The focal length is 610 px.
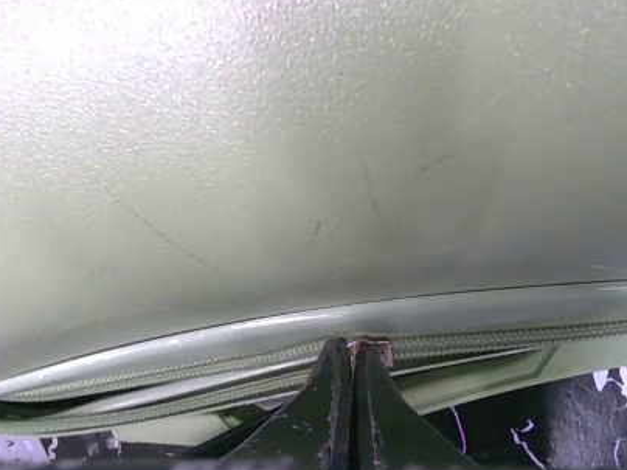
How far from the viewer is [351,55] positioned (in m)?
0.087

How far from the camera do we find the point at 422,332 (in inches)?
5.42

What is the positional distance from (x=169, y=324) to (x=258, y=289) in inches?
0.93

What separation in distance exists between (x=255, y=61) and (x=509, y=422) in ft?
0.742

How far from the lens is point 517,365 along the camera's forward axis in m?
0.183

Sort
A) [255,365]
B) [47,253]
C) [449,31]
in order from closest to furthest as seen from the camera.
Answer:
[449,31] → [47,253] → [255,365]

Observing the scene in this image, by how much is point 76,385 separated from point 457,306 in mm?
92

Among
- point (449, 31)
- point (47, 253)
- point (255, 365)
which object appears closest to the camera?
point (449, 31)

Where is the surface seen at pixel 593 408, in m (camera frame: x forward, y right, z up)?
(0.252, 0.123, -0.076)

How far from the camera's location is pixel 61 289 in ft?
0.395

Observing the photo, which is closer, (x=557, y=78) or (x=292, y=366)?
(x=557, y=78)

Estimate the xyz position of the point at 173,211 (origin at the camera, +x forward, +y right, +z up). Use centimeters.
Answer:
(10.8, -2.4, 0.4)

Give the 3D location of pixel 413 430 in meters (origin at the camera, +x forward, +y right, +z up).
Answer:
(0.089, 0.015, -0.030)

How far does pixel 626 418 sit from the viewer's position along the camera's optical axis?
247 mm

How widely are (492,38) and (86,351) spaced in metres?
0.109

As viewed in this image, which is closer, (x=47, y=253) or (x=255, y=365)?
(x=47, y=253)

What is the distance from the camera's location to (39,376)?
14.5cm

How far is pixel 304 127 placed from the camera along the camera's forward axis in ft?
0.315

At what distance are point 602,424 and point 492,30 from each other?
0.223 m

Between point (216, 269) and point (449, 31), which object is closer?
point (449, 31)

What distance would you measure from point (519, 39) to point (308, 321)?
0.074 metres

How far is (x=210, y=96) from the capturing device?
9.4 centimetres

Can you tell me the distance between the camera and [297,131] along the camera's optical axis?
0.317 feet
